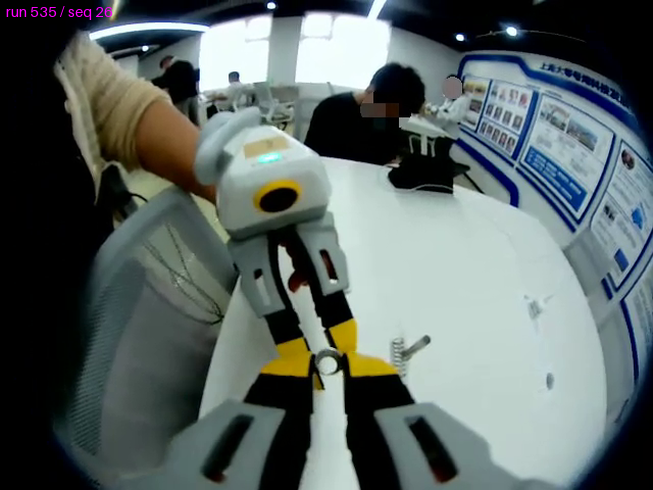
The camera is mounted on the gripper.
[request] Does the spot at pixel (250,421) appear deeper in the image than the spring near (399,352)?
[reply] No
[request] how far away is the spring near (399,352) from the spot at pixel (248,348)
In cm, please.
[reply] 19
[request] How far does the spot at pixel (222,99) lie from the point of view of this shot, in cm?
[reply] 249
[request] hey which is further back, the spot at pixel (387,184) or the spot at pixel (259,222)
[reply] spot at pixel (387,184)
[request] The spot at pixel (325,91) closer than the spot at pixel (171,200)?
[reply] No
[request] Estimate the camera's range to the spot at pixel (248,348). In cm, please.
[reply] 23
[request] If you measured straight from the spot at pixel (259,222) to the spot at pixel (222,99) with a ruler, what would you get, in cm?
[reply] 380
